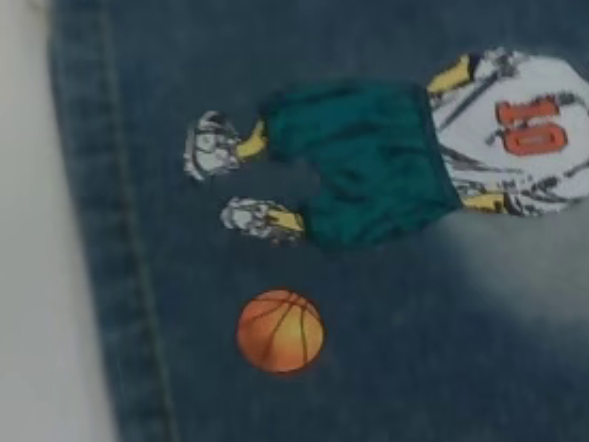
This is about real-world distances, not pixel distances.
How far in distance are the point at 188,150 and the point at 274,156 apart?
0.031m

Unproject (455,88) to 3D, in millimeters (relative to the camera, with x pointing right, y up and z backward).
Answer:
(57, 47, -475)

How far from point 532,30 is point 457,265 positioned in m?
0.097

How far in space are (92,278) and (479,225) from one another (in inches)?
5.25

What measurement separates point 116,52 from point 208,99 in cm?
4.1

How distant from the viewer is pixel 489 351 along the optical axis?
429 millimetres

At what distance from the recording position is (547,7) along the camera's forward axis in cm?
48.7

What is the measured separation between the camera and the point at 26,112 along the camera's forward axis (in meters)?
0.482

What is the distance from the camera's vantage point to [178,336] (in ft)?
1.434

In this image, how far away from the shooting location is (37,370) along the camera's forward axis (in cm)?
43.6

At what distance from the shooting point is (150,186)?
18.25 inches

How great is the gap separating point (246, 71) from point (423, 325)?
11.8 cm

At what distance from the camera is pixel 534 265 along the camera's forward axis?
0.443 meters

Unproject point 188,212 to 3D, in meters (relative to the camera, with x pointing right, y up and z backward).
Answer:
(-0.037, 0.003, -0.458)

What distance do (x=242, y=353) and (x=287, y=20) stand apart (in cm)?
13.3

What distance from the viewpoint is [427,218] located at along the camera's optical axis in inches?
17.77

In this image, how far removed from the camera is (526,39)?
482 millimetres

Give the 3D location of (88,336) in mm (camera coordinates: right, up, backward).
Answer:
(-70, -39, -440)
